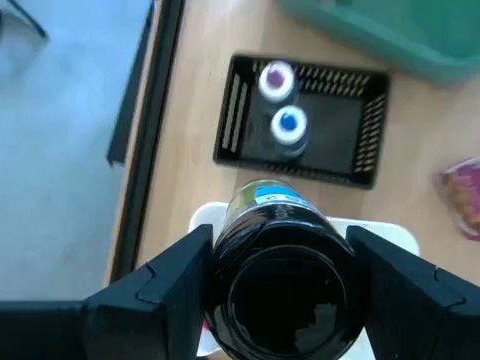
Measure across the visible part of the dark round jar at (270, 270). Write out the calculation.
Physical size: about 3.8 cm
Endpoints: (213, 270), (358, 270)
Size in the image = 358 - 213 = 145 px
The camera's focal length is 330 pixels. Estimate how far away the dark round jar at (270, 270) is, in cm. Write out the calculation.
Distance from the camera = focal length * physical size / size in the image = 330 * 3.8 / 145 = 8.6 cm
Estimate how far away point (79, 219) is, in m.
1.272
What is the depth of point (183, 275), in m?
0.072
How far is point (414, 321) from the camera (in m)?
0.068
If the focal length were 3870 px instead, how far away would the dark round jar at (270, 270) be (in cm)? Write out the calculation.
Distance from the camera = focal length * physical size / size in the image = 3870 * 3.8 / 145 = 101.4 cm
